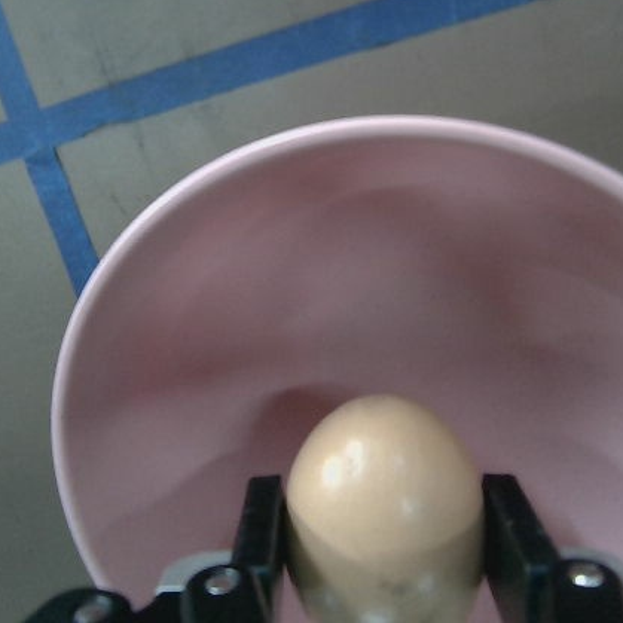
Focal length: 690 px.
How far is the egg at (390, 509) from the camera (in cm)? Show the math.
True size ≈ 3.9 cm
Edges: (287, 509), (482, 509)
Size in pixels = 482 - 287 = 195 px
Depth = focal length * true size / size in pixels = 690 * 3.9 / 195 = 13.8 cm
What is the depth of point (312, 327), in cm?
16.9
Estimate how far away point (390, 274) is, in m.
0.162
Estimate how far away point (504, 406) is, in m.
0.165
